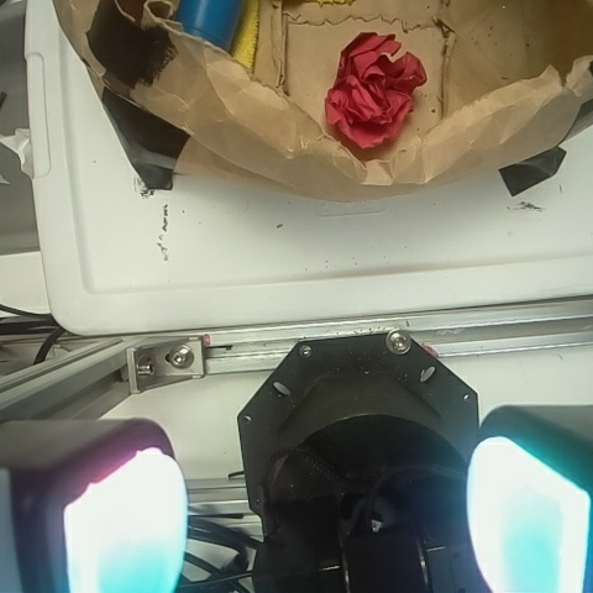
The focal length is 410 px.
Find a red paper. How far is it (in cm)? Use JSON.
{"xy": [374, 90], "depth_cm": 23.7}
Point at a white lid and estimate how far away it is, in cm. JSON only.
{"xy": [341, 253], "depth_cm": 26.6}
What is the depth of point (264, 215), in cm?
26.4
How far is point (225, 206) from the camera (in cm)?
26.4
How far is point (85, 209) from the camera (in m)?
0.26
